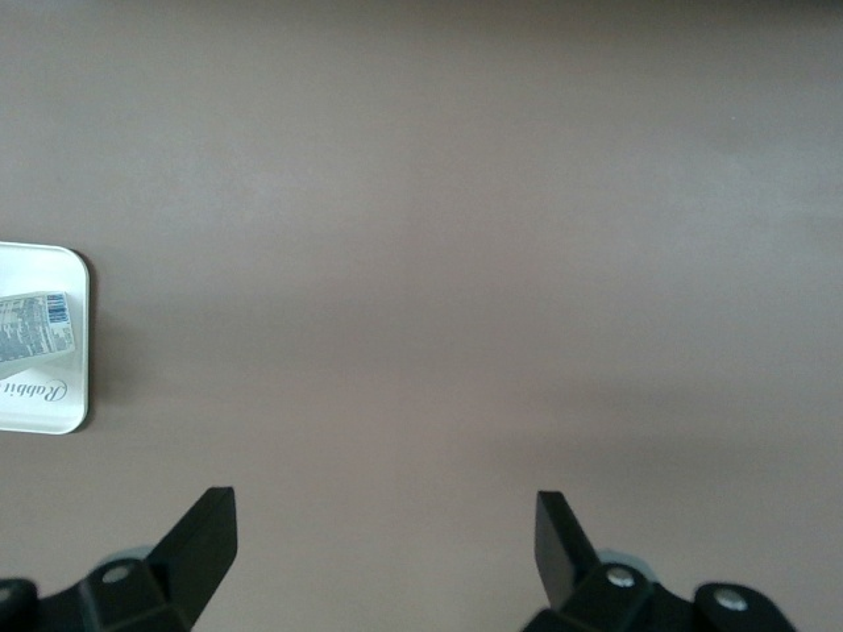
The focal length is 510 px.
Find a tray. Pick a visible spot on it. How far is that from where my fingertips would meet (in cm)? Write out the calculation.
Where the fingertips would meet: pixel (391, 503), depth ≈ 16.4 cm
Tray: pixel (53, 415), depth ≈ 59.4 cm
Forward = object depth - fingertip depth = 59.4 - 16.4 = 43.0 cm
Right of the fingertips ≈ -42.6 cm
Down from the fingertips ≈ 5.5 cm
Distance = √(forward² + right² + down²) = √(43.0² + (-42.6)² + 5.5²) = 60.8 cm
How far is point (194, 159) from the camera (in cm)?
56.7
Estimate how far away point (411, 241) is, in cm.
57.6
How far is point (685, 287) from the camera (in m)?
0.58
